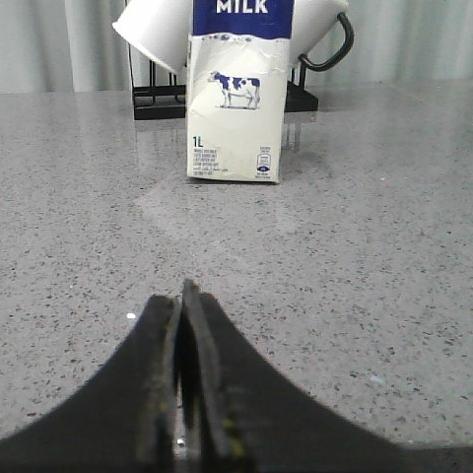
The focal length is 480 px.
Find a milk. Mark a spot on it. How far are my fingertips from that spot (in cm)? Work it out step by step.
Where the fingertips would meet: pixel (176, 354), depth ≈ 11.6 cm
Milk: pixel (239, 38), depth ≈ 34.3 cm
Ahead = object depth - fingertip depth = 34.3 - 11.6 = 22.7 cm
Right of the fingertips ≈ 4.4 cm
Down from the fingertips ≈ -15.8 cm
Straight-line distance = sqrt(ahead^2 + right^2 + down^2) = sqrt(22.7^2 + 4.4^2 + (-15.8)^2) = 28.0 cm
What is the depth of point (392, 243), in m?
0.301
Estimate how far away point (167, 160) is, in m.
0.451
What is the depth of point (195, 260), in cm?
29.0
